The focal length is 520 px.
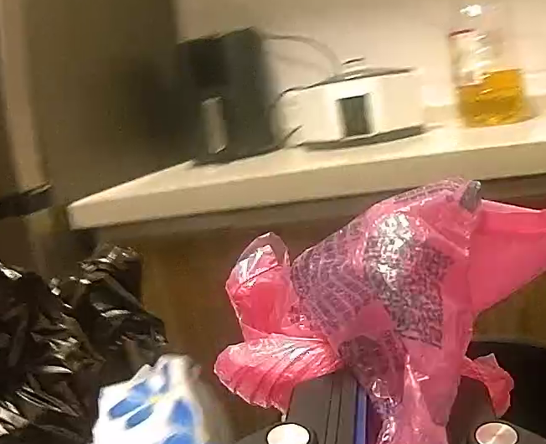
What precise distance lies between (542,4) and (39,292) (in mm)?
1323

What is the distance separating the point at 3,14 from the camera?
2.729 ft

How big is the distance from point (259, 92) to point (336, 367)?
118.6cm

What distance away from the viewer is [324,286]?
10.2 cm

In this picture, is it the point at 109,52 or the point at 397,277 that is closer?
the point at 397,277

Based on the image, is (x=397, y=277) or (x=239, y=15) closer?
(x=397, y=277)

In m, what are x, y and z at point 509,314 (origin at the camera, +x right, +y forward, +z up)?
(0.383, 0.778, -0.156)

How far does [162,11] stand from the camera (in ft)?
4.484

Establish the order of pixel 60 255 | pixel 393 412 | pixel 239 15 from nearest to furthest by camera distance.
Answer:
pixel 393 412 < pixel 60 255 < pixel 239 15

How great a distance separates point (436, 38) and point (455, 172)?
62.6 cm

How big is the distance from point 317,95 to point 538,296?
58.8cm

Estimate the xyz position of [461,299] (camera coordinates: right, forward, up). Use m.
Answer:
(0.032, 0.085, -0.014)

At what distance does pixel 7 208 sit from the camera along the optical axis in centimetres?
91.8

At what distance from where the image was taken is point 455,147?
77.9cm

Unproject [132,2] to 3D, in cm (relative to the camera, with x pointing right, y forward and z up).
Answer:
(-38.5, 122.6, 55.2)

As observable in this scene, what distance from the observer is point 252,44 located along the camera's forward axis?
1221 millimetres

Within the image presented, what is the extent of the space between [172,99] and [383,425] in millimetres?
1407

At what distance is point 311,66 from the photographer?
1.327 meters

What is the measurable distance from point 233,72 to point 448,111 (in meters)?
0.539

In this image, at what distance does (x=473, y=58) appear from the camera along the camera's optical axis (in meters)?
0.993

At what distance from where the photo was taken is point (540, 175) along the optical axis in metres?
0.707

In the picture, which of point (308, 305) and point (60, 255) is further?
point (60, 255)

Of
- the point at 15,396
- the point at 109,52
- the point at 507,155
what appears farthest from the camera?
the point at 109,52
